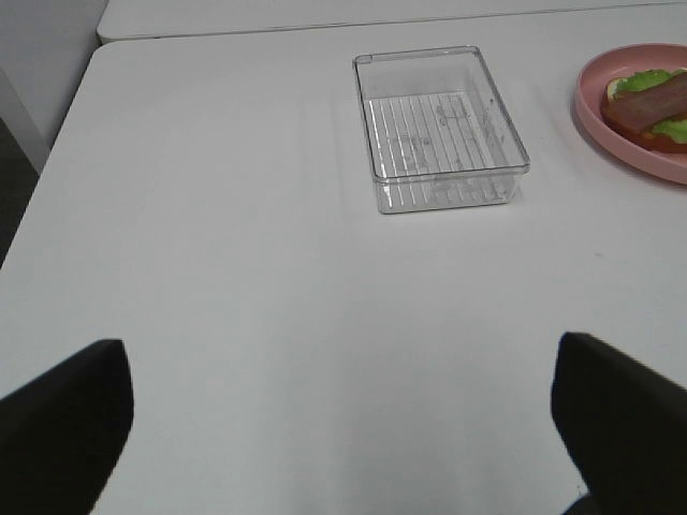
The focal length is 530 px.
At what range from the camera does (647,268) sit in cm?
43.5

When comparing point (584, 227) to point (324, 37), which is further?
point (324, 37)

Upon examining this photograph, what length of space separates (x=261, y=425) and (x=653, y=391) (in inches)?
12.10

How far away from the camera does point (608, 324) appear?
0.403 metres

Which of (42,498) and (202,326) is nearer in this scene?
(42,498)

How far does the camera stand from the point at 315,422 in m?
0.360

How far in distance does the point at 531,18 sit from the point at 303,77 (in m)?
0.313

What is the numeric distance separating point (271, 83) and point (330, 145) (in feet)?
0.429

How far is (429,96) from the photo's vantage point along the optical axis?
592mm

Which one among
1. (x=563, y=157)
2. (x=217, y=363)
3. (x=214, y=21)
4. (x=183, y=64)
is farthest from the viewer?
(x=214, y=21)

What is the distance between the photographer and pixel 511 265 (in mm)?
441

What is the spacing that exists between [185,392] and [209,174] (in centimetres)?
22.4

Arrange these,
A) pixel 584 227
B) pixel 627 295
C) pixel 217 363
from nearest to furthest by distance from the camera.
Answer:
pixel 217 363 < pixel 627 295 < pixel 584 227

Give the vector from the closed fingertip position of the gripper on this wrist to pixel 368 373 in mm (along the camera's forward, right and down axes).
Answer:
(261, 20, 69)

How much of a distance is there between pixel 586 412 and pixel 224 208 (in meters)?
0.418

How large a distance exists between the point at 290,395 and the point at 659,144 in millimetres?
411

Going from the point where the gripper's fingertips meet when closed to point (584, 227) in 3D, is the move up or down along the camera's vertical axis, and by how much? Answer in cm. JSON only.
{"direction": "up", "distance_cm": 3.7}

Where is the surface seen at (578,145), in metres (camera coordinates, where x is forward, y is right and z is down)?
(0.534, 0.236, -0.089)

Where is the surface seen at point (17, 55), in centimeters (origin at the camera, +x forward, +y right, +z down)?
(52.2, -31.6, -17.5)

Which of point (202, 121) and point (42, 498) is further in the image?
point (202, 121)

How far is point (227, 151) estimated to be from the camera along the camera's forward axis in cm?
54.2

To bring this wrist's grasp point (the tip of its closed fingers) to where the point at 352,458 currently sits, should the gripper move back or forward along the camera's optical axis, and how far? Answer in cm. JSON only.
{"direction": "forward", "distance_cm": 22.3}

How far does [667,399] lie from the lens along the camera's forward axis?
0.088 m

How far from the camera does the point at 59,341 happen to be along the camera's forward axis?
1.332 ft

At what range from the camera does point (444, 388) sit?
1.224 feet

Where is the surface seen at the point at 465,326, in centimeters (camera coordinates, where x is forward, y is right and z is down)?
(40.5, 9.4, 7.1)

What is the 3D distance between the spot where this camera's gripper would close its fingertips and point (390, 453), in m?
0.253
